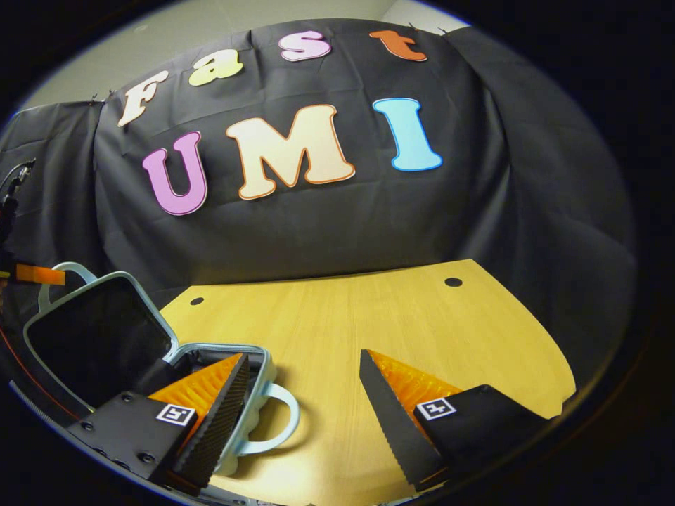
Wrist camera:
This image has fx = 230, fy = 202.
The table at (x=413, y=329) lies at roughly 0.456 meters from the camera.
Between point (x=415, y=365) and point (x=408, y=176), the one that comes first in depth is point (x=415, y=365).
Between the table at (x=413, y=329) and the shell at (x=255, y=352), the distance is 0.335 meters.
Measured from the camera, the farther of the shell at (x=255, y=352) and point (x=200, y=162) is point (x=200, y=162).
